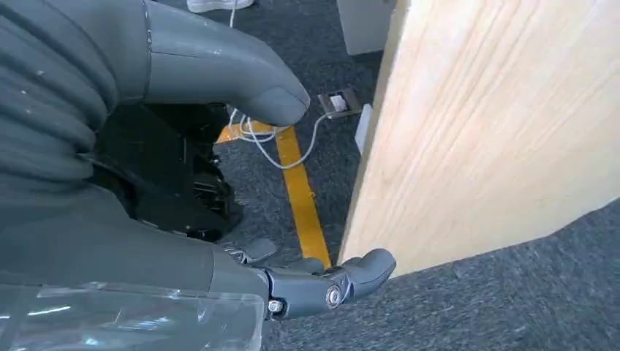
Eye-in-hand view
**Question:** Tell me if the spot at pixel (553, 185) is beyond 400 millimeters from the camera.
**Answer:** Yes.

**Question:** How far does the camera sit from the spot at pixel (301, 247) in mm? Tell me briefly.
**Answer:** The spot at pixel (301, 247) sits 842 millimeters from the camera.

**Question:** How much deeper does the spot at pixel (358, 14) sit in the image than the spot at pixel (580, 107) in mm? Answer in a sentence.
**Answer:** Relative to the camera, the spot at pixel (358, 14) is deeper than the spot at pixel (580, 107) by 876 millimeters.

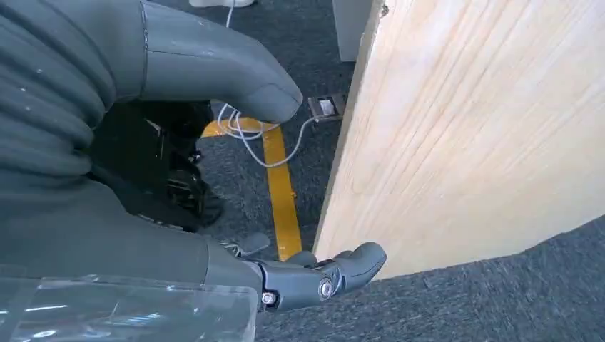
**Question:** Tell me if the spot at pixel (548, 70) is beyond 300 millimeters from the camera.
**Answer:** No.

**Question:** How far does the camera sit from the spot at pixel (484, 206) in mm? Tell me briefly.
**Answer:** The spot at pixel (484, 206) sits 464 millimeters from the camera.

**Question:** How much deeper does the spot at pixel (322, 144) sit in the image than the spot at pixel (466, 97) in mm? Answer in a sentence.
**Answer:** Relative to the camera, the spot at pixel (322, 144) is deeper than the spot at pixel (466, 97) by 814 millimeters.

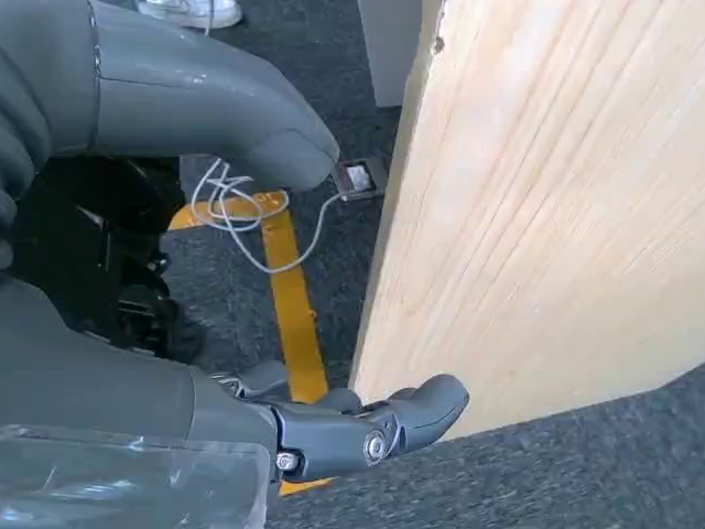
**Question:** Tell me if the spot at pixel (333, 493) is beyond 390 millimeters from the camera.
**Answer:** Yes.

**Question:** How far does the camera sit from the spot at pixel (475, 161) in mm? Tell me briefly.
**Answer:** The spot at pixel (475, 161) sits 228 millimeters from the camera.

